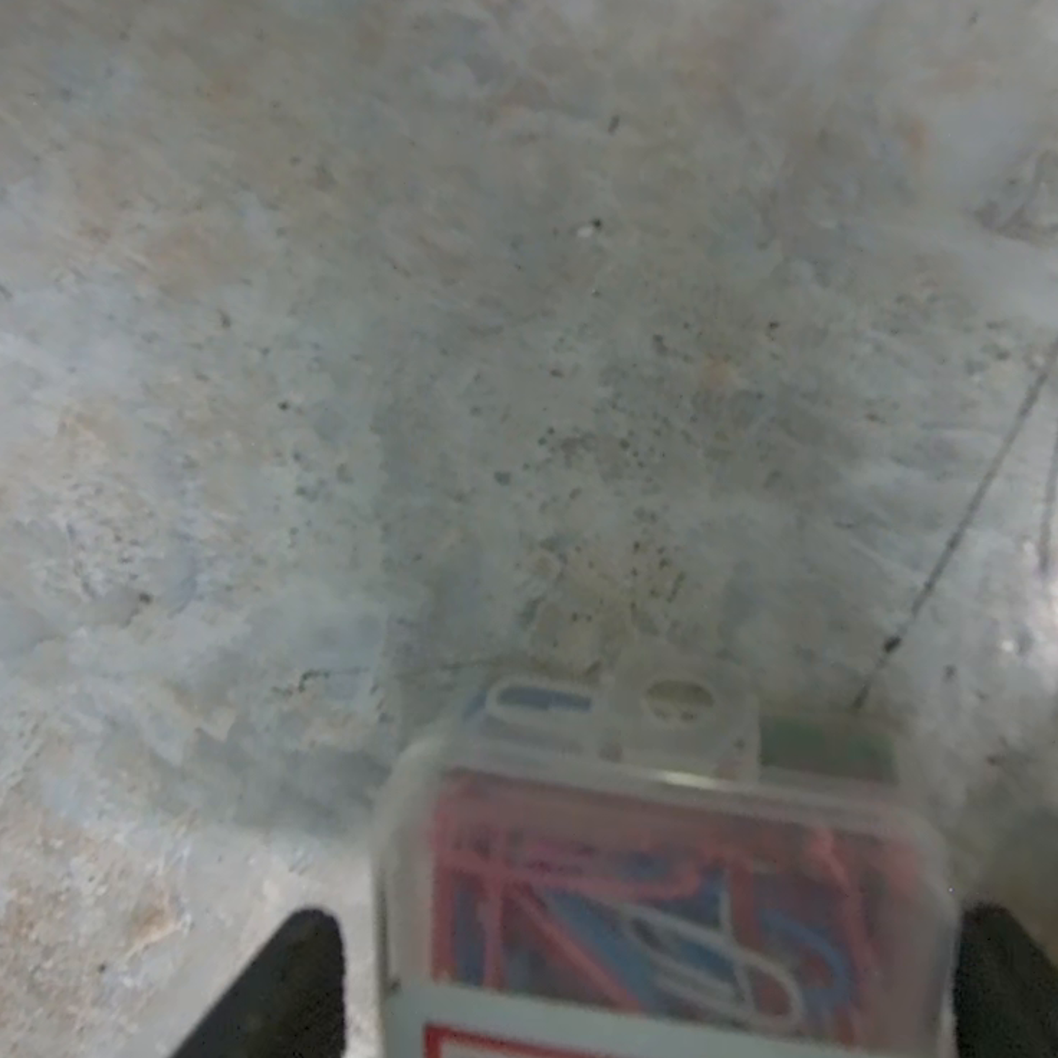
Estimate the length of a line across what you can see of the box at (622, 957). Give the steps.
Physical span: about 5.5 cm
Edge pixels: (380, 957), (950, 957)
Span in the image = 950 - 380 = 570 px
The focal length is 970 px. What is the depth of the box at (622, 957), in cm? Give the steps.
Depth = focal length * physical span / span in the image = 970 * 5.5 / 570 = 9.4 cm
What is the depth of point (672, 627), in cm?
10.6
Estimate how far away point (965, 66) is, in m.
0.088
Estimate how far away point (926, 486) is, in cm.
9.9
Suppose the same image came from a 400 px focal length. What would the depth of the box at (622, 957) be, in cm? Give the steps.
Depth = focal length * physical span / span in the image = 400 * 5.5 / 570 = 3.9 cm
